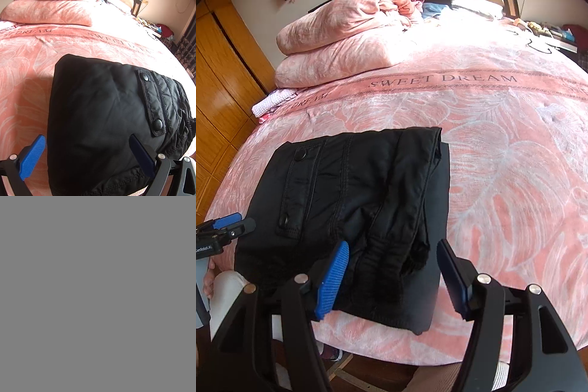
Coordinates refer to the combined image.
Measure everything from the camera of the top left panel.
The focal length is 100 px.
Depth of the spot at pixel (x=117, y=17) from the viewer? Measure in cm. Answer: About 92.7 centimetres.
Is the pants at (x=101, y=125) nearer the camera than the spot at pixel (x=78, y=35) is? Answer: Yes.
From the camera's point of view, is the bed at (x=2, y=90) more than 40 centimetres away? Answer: No.
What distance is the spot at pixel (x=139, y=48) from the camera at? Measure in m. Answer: About 0.494 metres.
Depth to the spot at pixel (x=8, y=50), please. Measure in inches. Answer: About 10.1 inches.
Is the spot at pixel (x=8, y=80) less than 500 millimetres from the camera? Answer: Yes.
